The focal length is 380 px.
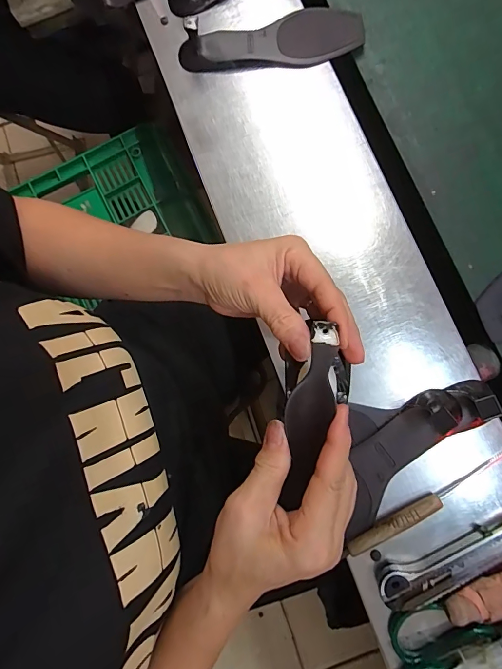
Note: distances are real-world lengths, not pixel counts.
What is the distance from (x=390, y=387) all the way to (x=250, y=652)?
1.19 meters

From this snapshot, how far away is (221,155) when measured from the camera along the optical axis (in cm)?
45.3

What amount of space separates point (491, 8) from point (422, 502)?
60.9cm

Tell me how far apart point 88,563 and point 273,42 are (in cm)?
54.8

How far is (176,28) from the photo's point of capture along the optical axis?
0.47m

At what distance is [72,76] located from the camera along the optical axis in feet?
2.53

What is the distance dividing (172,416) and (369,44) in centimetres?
50.7

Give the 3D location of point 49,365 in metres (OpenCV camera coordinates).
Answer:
(-0.115, 0.016, 0.233)

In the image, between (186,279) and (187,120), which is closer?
(186,279)

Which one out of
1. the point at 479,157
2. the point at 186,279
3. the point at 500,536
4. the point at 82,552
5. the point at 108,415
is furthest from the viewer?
the point at 479,157

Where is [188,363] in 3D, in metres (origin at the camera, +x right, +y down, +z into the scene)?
(-0.077, 0.034, 0.508)

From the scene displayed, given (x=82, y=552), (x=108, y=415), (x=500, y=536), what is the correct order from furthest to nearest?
(x=500, y=536), (x=108, y=415), (x=82, y=552)

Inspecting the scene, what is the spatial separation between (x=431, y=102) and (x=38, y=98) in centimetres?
78.1

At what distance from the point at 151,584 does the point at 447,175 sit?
19.46 inches

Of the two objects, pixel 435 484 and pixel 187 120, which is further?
pixel 187 120

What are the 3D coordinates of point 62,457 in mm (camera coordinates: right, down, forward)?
(-104, 67, 227)

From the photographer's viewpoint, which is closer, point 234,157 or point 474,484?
point 474,484

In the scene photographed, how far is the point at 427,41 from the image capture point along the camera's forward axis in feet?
1.52

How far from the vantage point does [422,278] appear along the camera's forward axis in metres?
0.41

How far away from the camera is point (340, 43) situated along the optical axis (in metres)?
0.45

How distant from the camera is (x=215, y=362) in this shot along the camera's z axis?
1.678 ft

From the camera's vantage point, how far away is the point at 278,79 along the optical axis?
452 millimetres

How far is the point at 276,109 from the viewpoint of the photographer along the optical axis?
44.6 centimetres
